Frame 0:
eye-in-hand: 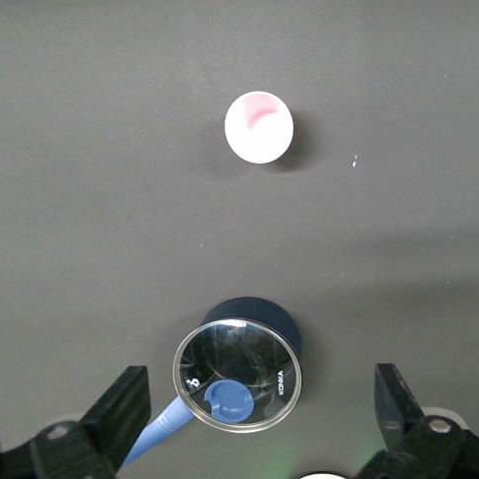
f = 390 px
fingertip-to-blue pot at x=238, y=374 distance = 350 mm
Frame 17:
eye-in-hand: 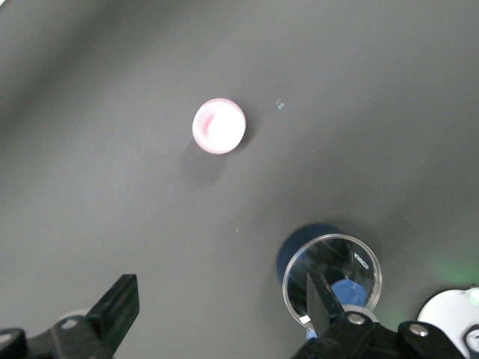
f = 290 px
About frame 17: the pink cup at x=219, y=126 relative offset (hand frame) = Left by 28 mm; up by 127 mm; forward by 319 mm
